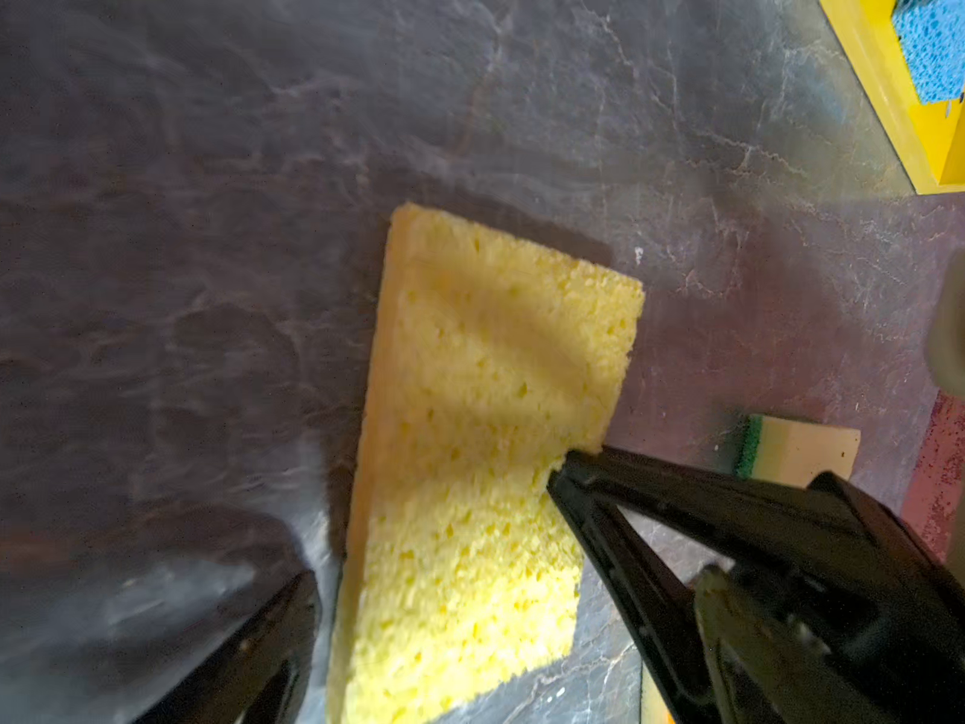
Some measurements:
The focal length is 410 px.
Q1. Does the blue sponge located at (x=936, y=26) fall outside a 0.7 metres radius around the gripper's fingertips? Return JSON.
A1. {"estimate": false}

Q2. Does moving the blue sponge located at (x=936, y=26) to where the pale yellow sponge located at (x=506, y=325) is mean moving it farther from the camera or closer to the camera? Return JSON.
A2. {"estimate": "closer"}

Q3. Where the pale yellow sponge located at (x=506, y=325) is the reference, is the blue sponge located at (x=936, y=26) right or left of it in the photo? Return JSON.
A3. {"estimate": "right"}

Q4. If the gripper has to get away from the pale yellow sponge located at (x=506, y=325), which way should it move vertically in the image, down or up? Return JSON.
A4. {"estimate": "down"}

